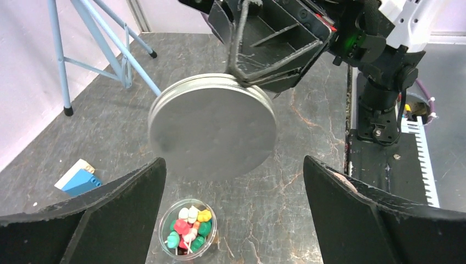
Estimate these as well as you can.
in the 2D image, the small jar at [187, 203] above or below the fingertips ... below
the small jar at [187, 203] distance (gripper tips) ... 25.7 cm
